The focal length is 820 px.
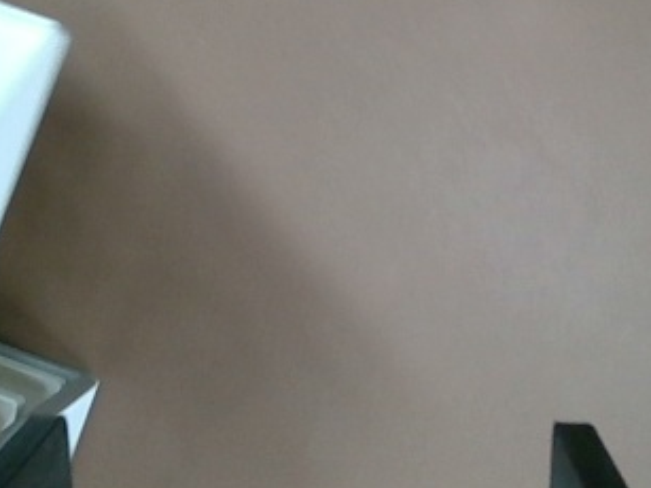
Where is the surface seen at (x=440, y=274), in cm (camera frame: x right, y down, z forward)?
(7.2, 1.8, 51.5)

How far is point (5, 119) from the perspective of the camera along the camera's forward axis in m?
0.308

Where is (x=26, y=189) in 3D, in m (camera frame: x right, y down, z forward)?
(-0.188, -0.035, 0.528)

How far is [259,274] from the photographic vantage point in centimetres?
52.3

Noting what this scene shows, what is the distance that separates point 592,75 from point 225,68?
0.231m

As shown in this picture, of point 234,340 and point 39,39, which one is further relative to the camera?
point 234,340

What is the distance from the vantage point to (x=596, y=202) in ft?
1.656

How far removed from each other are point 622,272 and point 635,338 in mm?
42

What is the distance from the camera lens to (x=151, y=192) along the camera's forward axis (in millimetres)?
522

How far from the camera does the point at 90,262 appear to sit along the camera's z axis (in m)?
0.529

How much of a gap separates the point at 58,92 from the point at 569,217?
13.04 inches

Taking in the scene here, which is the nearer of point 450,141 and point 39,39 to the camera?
point 39,39

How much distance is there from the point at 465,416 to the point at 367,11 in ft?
0.854

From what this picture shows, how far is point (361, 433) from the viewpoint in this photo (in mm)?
527

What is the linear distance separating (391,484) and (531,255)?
6.56 inches

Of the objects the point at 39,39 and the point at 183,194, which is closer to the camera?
the point at 39,39

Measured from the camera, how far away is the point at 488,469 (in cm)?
52.4

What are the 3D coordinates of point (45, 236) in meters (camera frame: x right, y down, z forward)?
(-0.175, -0.006, 0.529)

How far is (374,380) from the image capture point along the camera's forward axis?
52.4cm

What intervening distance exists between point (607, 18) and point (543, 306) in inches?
7.30

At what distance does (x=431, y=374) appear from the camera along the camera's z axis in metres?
0.521
